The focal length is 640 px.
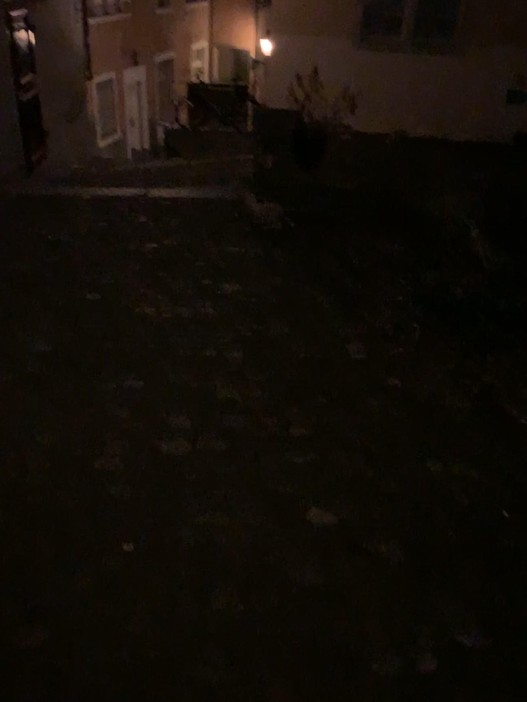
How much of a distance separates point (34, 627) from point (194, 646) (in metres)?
0.38

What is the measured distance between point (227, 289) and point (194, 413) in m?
1.33

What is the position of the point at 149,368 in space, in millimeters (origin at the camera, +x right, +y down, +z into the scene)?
(-480, 71, 2690)

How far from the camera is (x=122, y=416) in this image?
2.33m

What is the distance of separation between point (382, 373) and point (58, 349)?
1414 mm

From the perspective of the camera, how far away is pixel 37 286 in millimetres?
3486

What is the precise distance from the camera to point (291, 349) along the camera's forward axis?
2943 mm

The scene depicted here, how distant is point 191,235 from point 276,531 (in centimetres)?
309

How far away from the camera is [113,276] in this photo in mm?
3683

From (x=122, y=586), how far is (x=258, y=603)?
35 cm

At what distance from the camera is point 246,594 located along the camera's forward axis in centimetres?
161

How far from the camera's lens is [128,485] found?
1.98 meters

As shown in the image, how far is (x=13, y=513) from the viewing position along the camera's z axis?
1.82 m

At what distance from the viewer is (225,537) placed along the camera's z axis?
5.91ft

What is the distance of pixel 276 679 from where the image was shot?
140 centimetres

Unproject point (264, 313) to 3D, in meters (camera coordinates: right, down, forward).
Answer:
(0.00, -0.19, 3.31)

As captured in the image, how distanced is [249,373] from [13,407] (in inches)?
37.0

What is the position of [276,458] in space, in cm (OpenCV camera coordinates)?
(4, 36, 216)
